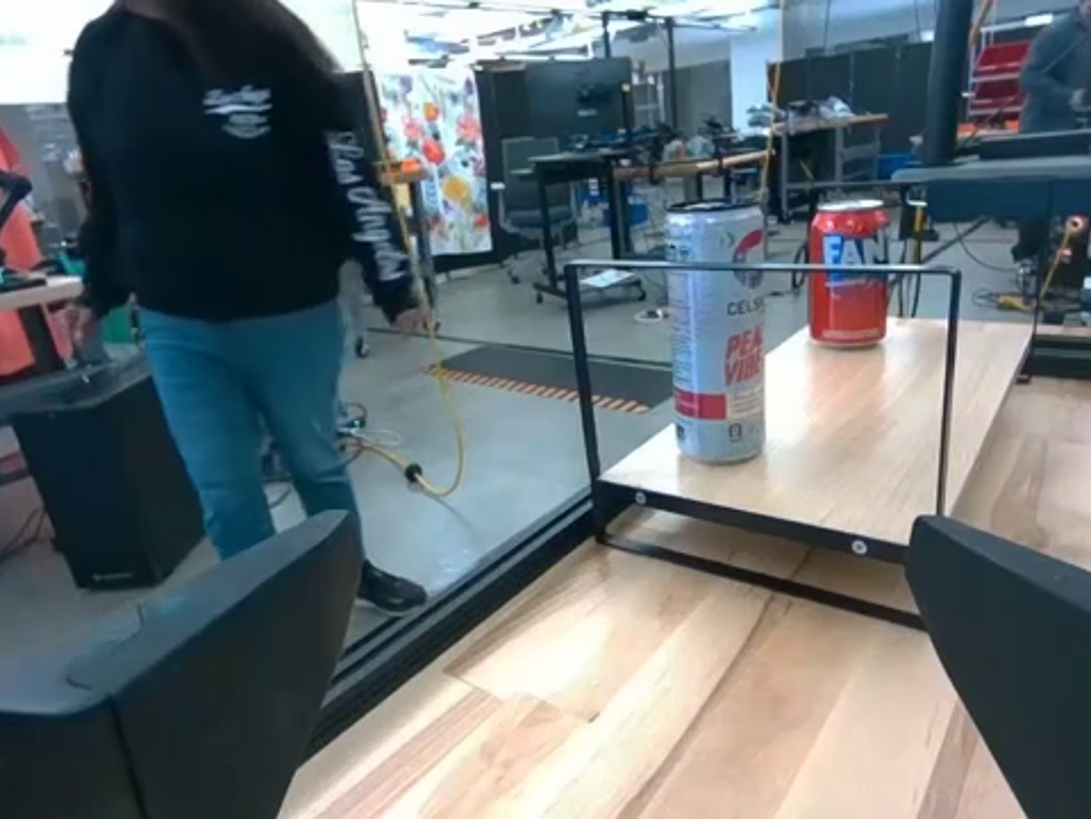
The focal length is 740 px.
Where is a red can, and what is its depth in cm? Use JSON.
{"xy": [848, 226], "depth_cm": 62.5}
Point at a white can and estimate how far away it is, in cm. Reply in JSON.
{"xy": [717, 299], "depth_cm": 42.2}
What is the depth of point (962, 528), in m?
0.099
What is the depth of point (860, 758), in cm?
29.7
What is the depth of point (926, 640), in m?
0.357
